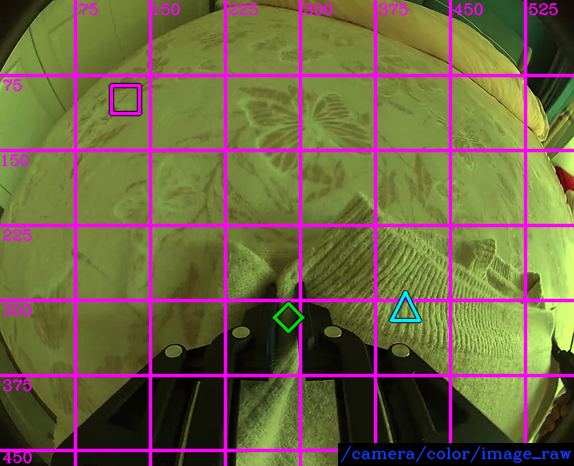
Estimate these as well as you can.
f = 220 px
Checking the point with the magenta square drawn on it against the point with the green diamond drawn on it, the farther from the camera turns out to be the point with the magenta square drawn on it.
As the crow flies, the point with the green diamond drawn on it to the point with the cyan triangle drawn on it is 7.6 centimeters.
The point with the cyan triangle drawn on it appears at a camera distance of 12.1 centimeters.
